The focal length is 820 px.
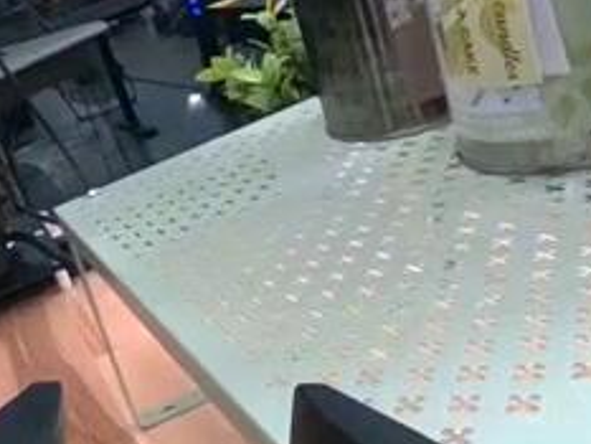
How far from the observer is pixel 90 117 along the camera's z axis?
3.439 meters

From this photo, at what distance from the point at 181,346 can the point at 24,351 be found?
0.395 metres

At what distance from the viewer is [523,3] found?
253 millimetres

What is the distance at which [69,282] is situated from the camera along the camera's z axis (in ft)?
2.245

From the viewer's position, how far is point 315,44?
372 mm

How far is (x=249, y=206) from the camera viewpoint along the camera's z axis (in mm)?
332

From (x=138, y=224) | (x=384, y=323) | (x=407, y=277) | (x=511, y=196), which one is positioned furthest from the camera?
(x=138, y=224)

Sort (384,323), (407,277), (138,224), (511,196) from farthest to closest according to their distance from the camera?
(138,224), (511,196), (407,277), (384,323)

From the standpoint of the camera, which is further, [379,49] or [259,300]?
[379,49]

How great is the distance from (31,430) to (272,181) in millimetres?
274

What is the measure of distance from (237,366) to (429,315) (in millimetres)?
51

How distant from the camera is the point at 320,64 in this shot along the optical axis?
0.375 metres

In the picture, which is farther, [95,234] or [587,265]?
[95,234]

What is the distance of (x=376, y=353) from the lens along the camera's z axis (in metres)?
0.210

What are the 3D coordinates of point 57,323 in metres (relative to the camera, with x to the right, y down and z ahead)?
(-0.185, 0.079, 0.617)

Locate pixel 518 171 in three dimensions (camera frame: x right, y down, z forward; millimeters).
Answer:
(70, -16, 290)

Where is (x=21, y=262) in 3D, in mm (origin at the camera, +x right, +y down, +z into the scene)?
(-245, 35, 707)

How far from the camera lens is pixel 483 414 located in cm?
17.8

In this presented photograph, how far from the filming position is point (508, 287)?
224mm

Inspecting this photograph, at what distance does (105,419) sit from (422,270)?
11.34 inches

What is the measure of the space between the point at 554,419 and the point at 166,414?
0.323 m

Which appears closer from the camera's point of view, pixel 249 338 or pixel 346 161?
pixel 249 338

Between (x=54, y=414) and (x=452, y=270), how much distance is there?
0.167 meters
